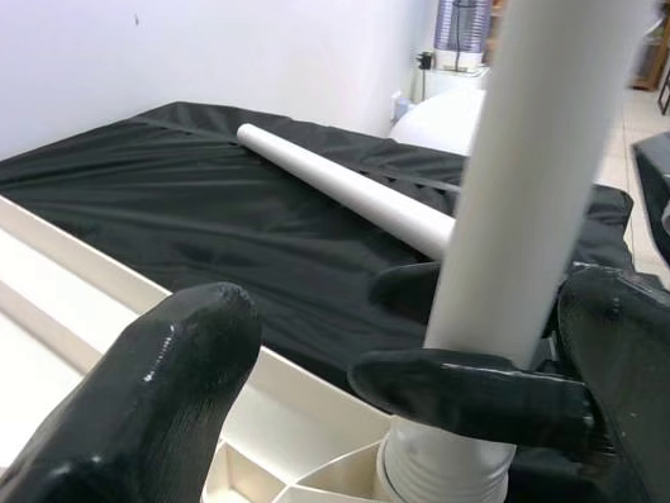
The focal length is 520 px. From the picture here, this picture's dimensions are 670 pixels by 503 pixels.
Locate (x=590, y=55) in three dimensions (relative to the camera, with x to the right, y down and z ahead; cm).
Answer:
(6.1, -4.7, 11.9)

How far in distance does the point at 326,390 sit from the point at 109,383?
7.07 inches

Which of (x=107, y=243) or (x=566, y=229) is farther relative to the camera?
(x=107, y=243)

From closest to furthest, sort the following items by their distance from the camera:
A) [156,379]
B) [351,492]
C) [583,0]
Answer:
[156,379] < [583,0] < [351,492]

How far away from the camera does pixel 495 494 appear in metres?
0.184

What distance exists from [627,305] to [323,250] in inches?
14.16

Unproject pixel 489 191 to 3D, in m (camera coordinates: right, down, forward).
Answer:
(0.042, -0.016, 0.138)

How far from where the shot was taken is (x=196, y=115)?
74.4 centimetres

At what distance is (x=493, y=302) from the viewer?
0.486 ft

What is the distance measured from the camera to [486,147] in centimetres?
13.6

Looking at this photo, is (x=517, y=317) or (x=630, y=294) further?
(x=517, y=317)

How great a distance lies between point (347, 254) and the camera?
422mm

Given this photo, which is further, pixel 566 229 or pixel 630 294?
pixel 566 229

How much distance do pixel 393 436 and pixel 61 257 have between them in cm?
28.7

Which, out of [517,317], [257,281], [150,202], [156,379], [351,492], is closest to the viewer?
[156,379]

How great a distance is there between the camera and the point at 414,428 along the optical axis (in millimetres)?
174

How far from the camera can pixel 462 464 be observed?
17.0 cm

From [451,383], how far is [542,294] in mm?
38

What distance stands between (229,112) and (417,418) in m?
0.673

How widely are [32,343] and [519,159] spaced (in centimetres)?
29.1

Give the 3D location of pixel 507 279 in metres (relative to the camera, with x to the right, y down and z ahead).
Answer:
(0.049, 0.008, 0.144)

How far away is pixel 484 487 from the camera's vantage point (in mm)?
177

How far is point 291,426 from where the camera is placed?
0.243 meters
